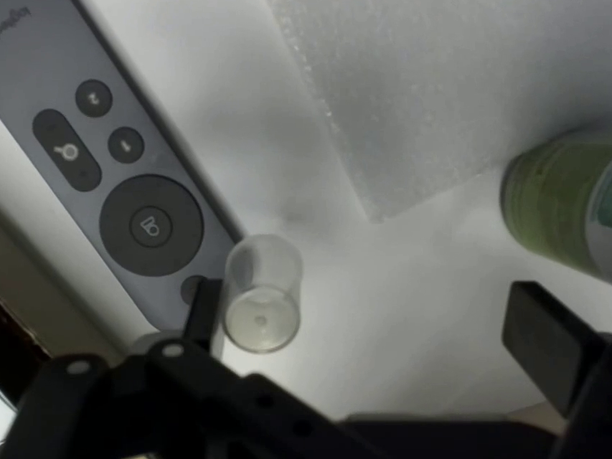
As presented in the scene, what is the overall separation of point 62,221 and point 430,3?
0.513 feet

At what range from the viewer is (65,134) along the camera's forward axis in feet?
0.60

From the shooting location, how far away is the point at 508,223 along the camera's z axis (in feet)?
0.69

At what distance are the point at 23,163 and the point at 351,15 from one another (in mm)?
131

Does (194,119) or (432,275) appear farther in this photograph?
(432,275)

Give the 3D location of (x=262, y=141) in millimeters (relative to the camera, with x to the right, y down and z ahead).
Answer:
(-17, -33, 197)

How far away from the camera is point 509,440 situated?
93 millimetres

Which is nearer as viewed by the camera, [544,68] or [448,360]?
[544,68]

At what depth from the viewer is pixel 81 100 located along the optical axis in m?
0.18

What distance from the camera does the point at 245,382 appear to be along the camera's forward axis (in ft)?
0.31

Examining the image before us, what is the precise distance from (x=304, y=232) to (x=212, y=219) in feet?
0.12

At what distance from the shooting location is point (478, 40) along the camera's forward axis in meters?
0.20

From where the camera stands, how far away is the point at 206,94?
7.52 inches

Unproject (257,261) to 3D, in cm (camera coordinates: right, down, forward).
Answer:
(-1.5, 1.0, 15.7)

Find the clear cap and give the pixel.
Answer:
[262,297]

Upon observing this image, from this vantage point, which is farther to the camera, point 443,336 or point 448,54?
point 443,336

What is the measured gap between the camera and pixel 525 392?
0.759 ft

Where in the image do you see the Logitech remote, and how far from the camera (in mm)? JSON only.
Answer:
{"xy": [83, 140], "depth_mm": 186}

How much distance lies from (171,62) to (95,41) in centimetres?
2.7
